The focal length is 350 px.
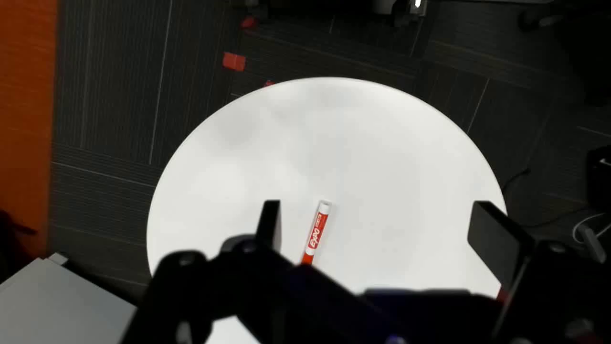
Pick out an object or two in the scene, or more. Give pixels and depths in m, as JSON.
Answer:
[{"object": "marker", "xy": [317, 231], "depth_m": 0.568}]

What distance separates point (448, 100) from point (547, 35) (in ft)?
1.157

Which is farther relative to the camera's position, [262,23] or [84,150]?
[84,150]

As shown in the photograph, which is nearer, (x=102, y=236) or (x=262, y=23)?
(x=262, y=23)

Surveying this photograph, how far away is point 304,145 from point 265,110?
79mm

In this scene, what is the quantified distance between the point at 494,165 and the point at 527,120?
0.591 feet

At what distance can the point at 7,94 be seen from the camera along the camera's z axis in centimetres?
118.5

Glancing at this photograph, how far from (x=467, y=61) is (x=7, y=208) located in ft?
5.630

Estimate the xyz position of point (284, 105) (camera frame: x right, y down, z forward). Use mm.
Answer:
(-36, -98, 514)

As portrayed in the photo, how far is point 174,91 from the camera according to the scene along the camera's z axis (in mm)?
1166

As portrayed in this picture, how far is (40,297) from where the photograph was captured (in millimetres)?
1194

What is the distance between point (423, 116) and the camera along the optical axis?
0.523 metres

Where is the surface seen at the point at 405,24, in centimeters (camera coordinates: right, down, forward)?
(29.8, -45.7, 107.7)

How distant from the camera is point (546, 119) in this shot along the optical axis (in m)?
1.181

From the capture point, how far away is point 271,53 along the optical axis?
1.126m

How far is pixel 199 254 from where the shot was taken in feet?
0.368

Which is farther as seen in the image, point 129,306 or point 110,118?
point 129,306

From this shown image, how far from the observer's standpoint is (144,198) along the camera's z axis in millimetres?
1283
